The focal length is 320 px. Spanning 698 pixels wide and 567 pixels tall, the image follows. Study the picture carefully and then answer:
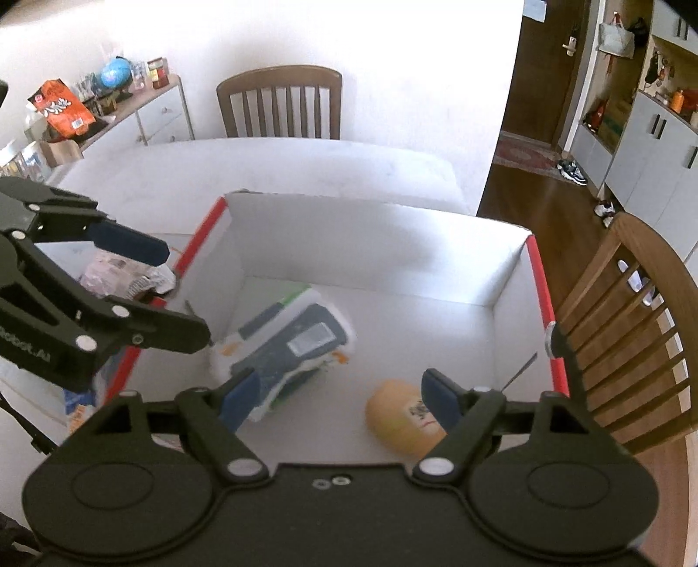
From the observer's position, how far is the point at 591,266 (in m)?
0.56

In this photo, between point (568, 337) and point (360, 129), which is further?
point (360, 129)

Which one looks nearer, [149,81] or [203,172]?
[203,172]

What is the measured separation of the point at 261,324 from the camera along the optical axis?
274mm

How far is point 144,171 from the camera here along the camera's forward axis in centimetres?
53.8

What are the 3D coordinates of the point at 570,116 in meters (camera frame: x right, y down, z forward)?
(1.961, -1.556, 1.938)

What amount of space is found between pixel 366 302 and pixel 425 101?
1.03 metres

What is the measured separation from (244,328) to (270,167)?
1.125 ft

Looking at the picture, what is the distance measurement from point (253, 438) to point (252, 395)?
0.15 meters

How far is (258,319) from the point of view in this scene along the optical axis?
10.90 inches

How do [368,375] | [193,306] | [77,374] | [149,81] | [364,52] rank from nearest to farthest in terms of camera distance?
[77,374] < [193,306] < [368,375] < [364,52] < [149,81]

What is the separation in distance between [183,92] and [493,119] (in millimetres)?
1267

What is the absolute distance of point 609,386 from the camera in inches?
19.67

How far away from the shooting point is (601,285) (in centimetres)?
133.7

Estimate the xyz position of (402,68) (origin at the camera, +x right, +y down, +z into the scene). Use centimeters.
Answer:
(21.1, -80.8, 91.9)

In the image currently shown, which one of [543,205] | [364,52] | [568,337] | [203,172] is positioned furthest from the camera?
[543,205]

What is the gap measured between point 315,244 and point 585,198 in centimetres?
253.9

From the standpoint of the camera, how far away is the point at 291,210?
10.90 inches

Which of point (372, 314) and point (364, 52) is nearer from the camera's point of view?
point (372, 314)

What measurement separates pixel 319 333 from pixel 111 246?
6.34 inches

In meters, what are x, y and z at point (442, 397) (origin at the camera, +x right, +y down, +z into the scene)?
(0.037, 0.037, 0.113)

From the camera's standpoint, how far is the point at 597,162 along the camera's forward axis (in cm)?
175.8

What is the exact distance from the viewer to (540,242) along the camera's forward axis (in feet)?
5.06
